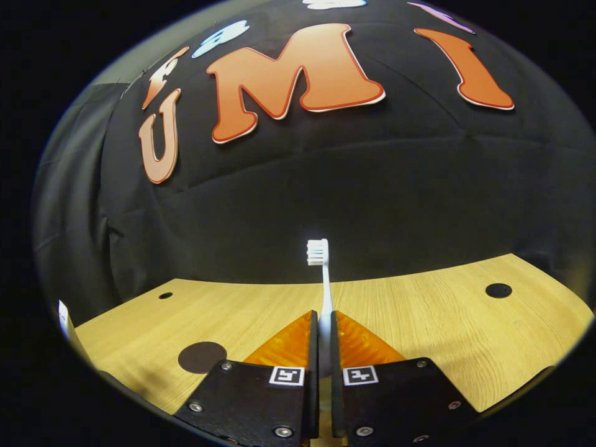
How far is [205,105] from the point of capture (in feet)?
1.174

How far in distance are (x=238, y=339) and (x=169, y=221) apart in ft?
1.551

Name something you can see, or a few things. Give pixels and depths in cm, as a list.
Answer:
- upright toothbrush (326, 297): 15.1 cm
- dark round coaster (201, 357): 21.8 cm

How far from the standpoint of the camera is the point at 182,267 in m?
0.607

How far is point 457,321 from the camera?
0.177 m

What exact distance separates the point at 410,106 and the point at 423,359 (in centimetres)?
37.6

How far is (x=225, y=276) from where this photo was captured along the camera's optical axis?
21.11 inches

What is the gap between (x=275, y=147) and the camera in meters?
0.351

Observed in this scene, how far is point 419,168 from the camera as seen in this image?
0.280 metres

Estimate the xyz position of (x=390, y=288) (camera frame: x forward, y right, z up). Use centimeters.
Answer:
(33.3, 17.6, -14.4)

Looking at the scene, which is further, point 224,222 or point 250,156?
point 224,222

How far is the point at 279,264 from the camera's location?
1.486ft

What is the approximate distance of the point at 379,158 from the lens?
0.299 m

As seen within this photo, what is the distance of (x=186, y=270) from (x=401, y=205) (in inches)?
26.75

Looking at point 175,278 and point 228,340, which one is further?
point 175,278

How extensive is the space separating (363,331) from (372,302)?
9.30 inches

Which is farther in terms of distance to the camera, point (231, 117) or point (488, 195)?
point (231, 117)

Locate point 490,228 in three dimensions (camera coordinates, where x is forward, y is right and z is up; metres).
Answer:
(0.258, 0.383, -0.009)
